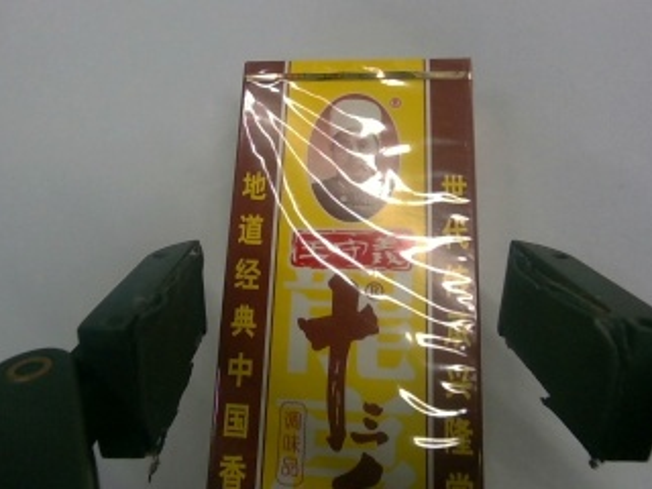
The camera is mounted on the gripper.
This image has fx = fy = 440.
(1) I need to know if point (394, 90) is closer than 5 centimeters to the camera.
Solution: no
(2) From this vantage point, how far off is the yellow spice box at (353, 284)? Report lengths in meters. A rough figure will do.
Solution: About 0.10 meters.
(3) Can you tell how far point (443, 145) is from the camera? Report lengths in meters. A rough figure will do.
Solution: Approximately 0.11 meters.
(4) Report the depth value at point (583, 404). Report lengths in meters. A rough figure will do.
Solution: Looks like 0.07 meters.
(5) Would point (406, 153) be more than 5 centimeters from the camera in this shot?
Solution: yes
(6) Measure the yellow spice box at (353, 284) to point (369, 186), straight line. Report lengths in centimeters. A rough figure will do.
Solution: The distance is about 2 centimeters.
